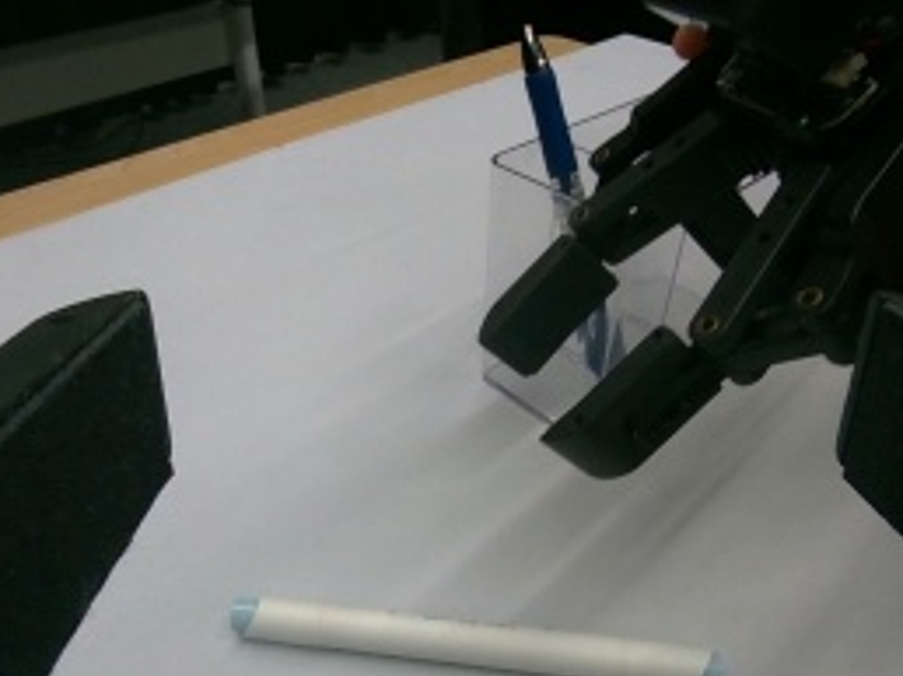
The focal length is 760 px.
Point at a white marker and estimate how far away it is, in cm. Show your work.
Location: (306, 625)
Opposite edges: (231, 616), (722, 672)
Size in pixels = sqrt((722 - 231)**2 + (672 - 616)**2) = 494 px
Real size ~ 14.9 cm
Distance = focal length * real size / size in pixels = 760 * 14.9 / 494 = 22.9 cm
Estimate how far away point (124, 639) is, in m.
0.237
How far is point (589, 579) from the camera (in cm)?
25.7
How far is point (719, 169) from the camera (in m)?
0.206
